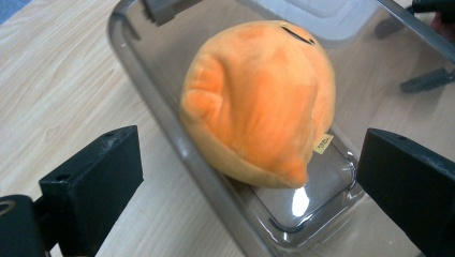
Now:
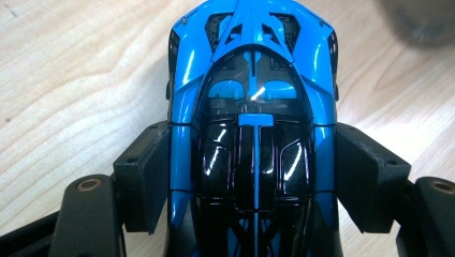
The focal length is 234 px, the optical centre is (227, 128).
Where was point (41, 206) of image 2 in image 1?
out of view
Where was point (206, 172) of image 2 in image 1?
out of view
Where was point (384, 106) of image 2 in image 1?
out of view
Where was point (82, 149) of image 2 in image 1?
out of view
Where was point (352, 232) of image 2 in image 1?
out of view
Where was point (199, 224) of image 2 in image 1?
out of view
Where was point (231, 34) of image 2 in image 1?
out of view
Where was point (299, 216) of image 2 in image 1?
out of view
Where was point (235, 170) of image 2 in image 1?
out of view
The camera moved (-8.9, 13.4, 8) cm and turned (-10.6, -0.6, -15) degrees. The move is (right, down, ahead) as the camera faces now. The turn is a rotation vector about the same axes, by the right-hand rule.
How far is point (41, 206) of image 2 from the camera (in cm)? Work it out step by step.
Match in image 1: out of view, so can't triangulate
Depth ≈ 13.2 cm
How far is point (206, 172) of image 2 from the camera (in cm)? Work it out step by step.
Match in image 1: out of view, so can't triangulate
Depth ≈ 8.1 cm
